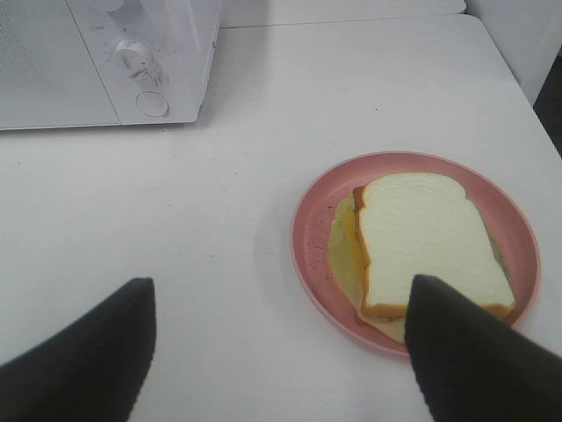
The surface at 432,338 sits 10 centimeters from the camera.
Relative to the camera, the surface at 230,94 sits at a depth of 58 centimeters.
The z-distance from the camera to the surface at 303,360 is 35 centimeters.
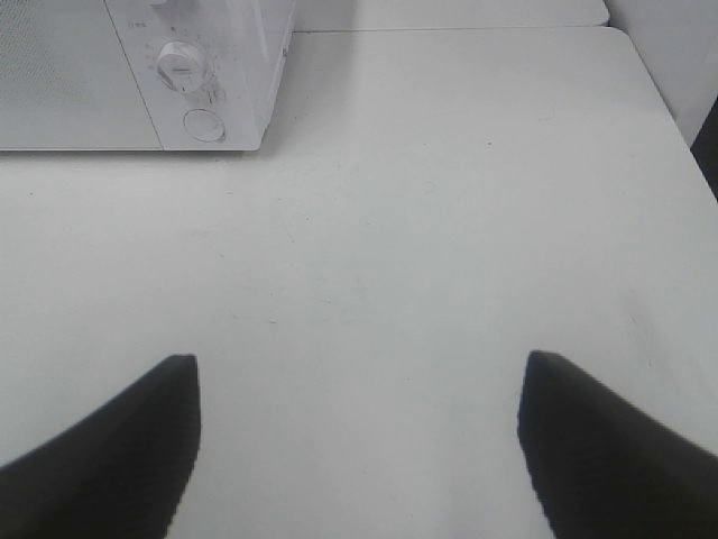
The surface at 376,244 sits 46 centimeters from the camera.
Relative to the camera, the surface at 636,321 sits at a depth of 41 centimeters.
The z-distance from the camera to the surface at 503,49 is 65 centimeters.
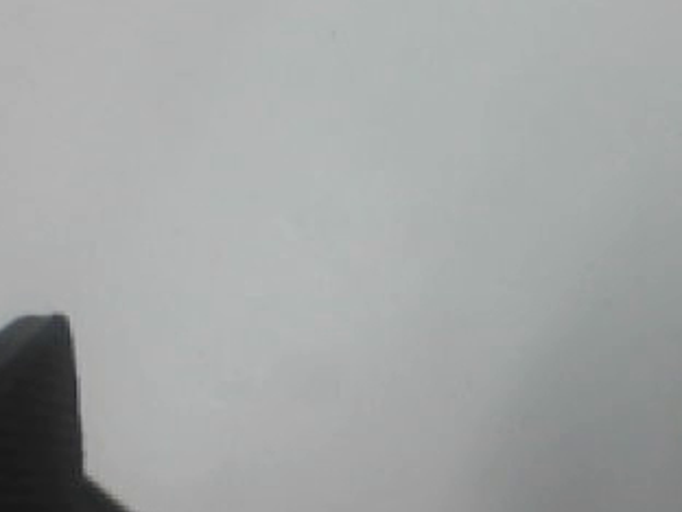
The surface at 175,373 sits 28 centimeters from the camera.
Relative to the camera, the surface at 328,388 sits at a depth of 27 centimeters.
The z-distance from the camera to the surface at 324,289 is 27 centimeters.
